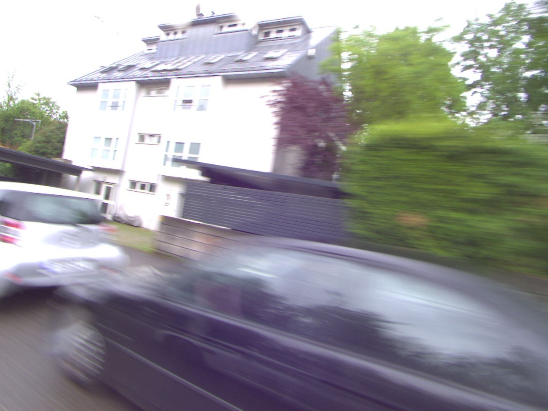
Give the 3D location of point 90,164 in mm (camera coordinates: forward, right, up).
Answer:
(20712, -11386, 2447)

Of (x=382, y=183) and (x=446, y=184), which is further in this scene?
(x=382, y=183)

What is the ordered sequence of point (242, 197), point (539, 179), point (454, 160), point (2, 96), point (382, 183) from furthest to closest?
1. point (2, 96)
2. point (242, 197)
3. point (382, 183)
4. point (454, 160)
5. point (539, 179)

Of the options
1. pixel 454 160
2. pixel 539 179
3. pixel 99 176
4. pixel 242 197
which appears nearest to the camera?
pixel 539 179

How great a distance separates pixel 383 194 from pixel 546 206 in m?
2.22

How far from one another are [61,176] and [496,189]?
24202 mm

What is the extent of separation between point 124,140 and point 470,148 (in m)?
18.8

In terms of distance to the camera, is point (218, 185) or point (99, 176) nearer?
point (218, 185)

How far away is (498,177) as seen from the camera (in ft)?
16.9

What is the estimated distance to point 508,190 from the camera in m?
5.04

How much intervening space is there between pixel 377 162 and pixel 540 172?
2247mm

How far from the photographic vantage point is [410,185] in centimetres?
572

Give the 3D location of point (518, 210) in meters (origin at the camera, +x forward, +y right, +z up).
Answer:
(4.96, 3.51, -0.07)

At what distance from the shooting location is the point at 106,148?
66.4 feet

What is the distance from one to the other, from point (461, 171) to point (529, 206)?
1103 mm

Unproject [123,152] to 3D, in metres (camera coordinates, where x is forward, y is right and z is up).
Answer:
(19.73, -8.88, 2.98)

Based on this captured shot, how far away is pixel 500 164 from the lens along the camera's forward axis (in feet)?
16.9

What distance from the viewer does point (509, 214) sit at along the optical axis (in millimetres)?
5290

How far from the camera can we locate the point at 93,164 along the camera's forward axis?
20.6 meters

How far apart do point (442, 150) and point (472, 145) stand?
1.37 ft

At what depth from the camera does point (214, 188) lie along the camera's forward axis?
858 cm

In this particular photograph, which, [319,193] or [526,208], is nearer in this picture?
[526,208]

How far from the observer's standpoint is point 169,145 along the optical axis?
59.1 ft
